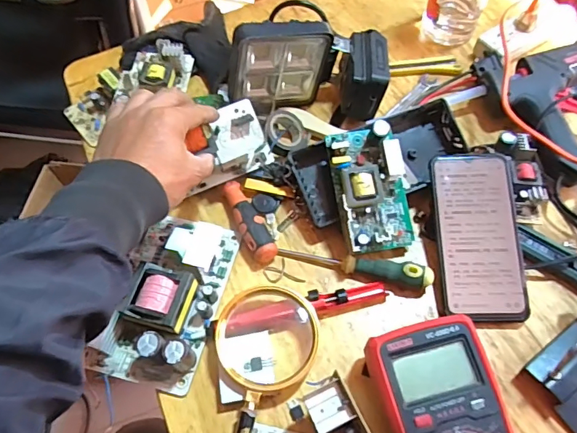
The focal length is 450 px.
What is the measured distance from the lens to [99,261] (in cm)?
30.1

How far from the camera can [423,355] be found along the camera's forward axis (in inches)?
14.38

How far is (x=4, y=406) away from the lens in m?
0.23

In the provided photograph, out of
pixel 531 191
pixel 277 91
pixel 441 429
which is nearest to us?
pixel 441 429

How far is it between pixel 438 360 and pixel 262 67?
13.61 inches

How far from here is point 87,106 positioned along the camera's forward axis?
0.57 m

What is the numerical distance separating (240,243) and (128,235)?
0.487ft

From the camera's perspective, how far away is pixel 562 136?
0.48 meters

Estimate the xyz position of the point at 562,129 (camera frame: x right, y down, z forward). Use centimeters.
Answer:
(28.9, -9.2, 48.0)

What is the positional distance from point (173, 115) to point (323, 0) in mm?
372

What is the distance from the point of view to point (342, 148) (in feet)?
1.47

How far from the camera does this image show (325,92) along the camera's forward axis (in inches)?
22.08

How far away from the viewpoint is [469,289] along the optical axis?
42.5 cm

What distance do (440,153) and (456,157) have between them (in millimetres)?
32

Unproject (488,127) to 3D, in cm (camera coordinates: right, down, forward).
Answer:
(23.7, -10.5, 53.9)

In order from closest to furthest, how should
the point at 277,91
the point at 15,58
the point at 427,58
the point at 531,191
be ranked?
the point at 531,191 < the point at 277,91 < the point at 427,58 < the point at 15,58

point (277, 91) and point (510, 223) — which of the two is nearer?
point (510, 223)

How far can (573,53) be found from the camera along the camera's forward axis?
51.6 cm

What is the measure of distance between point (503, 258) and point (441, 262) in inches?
2.29

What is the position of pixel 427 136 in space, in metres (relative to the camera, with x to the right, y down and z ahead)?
(0.154, -0.088, 0.501)

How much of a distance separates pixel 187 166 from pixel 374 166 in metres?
0.18

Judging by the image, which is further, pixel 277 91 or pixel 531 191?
pixel 277 91

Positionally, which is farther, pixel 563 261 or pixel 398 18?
pixel 398 18
